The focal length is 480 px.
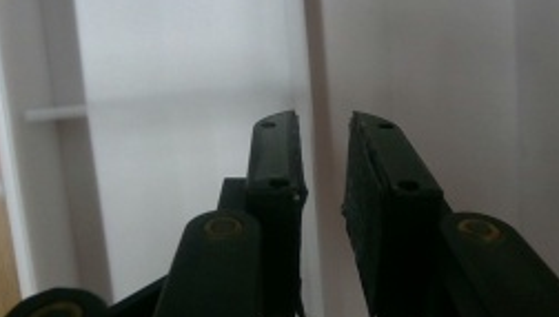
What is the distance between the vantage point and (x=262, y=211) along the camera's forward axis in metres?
0.08

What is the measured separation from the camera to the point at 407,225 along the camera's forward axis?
79mm

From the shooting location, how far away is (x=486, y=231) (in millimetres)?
73

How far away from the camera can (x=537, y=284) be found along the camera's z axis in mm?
63

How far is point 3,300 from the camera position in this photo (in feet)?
0.85

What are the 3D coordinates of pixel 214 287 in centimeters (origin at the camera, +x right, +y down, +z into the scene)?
(-0.8, 1.6, 6.1)

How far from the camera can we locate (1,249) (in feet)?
0.83

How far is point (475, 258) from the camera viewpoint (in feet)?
0.22

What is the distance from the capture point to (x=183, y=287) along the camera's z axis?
0.199 ft

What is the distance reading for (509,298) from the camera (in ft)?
0.20
